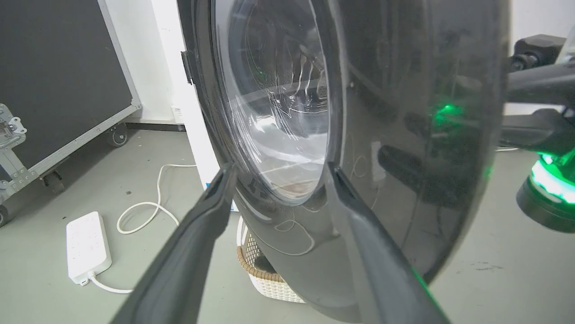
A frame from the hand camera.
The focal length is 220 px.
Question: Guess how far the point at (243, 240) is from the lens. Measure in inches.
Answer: Roughly 18.9 in.

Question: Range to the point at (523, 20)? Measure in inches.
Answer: Roughly 28.3 in.

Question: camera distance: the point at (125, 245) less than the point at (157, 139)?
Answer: Yep.

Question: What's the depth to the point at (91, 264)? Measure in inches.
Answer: Roughly 21.8 in.

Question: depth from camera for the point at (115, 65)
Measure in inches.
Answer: Roughly 38.5 in.

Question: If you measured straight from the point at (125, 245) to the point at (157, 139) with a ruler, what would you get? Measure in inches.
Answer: Roughly 25.7 in.

